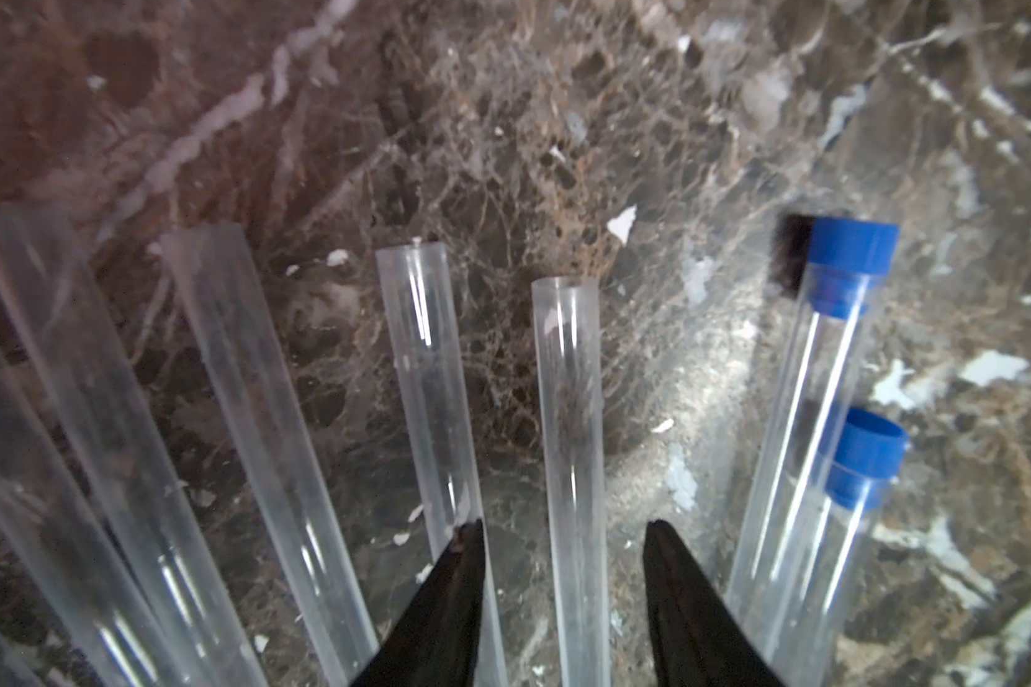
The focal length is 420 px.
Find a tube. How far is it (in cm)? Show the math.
Pixel: (562, 297)
Opposite edges: (547, 484), (603, 480)
Size in the image = sqrt((603 - 547)^2 + (484 - 480)^2) = 56 px
Actual size ≈ 1.5 cm
Distance from the camera = focal length * actual size / size in the image = 420 * 1.5 / 56 = 11.2 cm
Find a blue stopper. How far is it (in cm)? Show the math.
Pixel: (873, 445)
Opposite edges: (850, 508), (882, 417)
Size in the image = sqrt((882 - 850)^2 + (508 - 417)^2) = 96 px
Actual size ≈ 2.2 cm
Distance from the camera = focal length * actual size / size in the image = 420 * 2.2 / 96 = 9.6 cm
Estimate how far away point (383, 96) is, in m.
0.095
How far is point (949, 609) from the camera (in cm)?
11.9
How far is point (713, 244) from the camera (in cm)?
10.0
